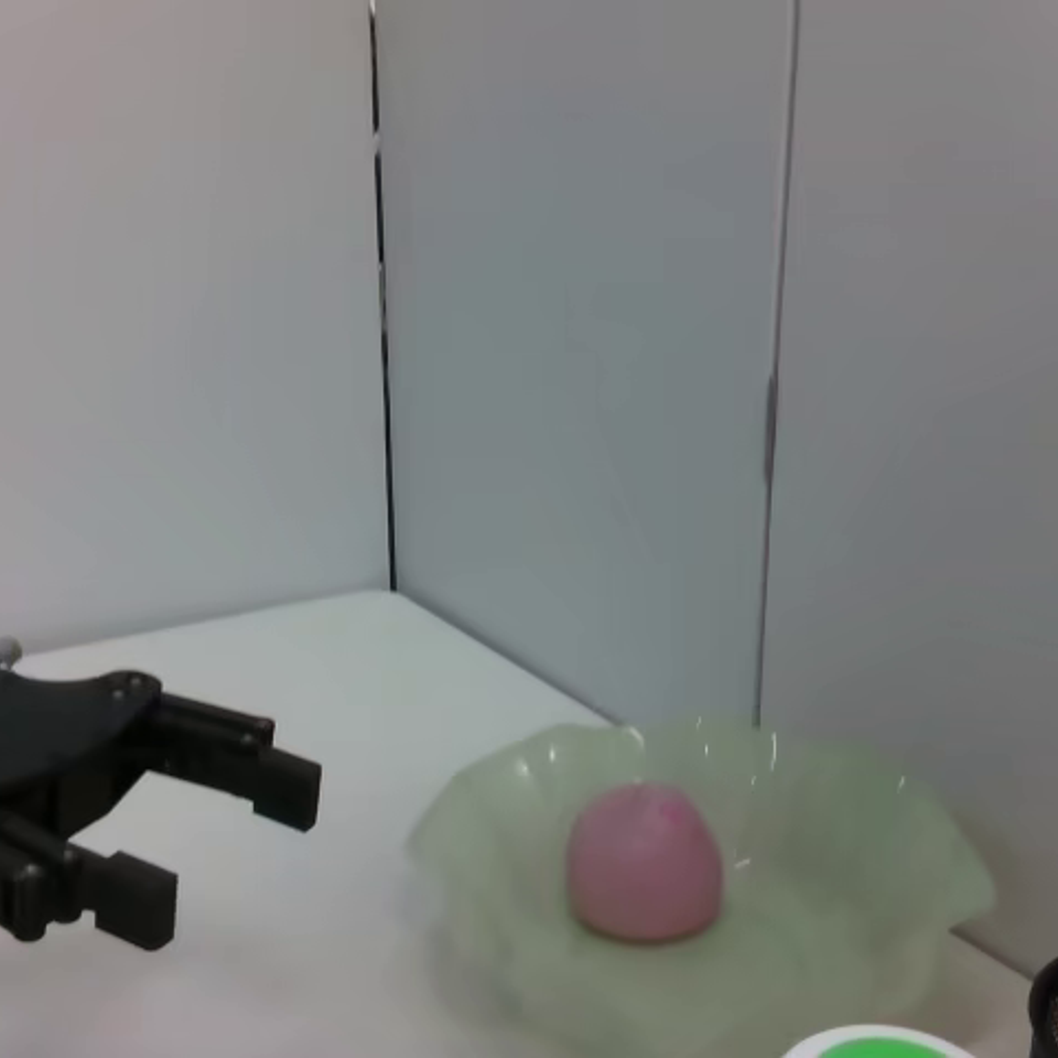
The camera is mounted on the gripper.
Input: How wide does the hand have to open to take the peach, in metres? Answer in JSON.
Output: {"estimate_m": 0.064}
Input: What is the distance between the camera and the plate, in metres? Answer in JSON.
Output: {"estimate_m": 0.548}
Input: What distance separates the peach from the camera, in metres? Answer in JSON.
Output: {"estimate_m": 0.529}
